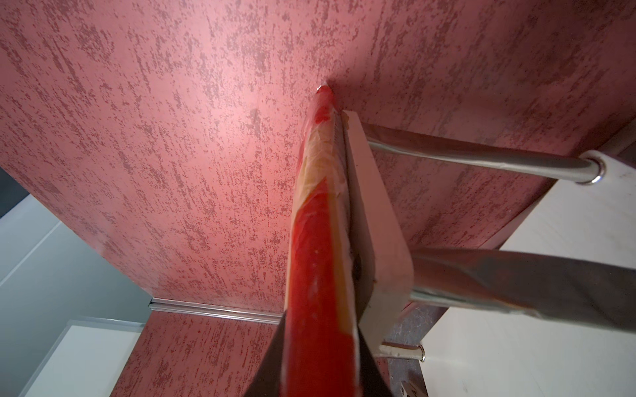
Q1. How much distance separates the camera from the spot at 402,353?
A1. 50.6 centimetres

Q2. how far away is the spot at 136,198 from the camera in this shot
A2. 43.6 centimetres

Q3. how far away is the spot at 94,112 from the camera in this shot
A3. 31.5 centimetres

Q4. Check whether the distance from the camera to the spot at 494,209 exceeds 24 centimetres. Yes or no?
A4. yes

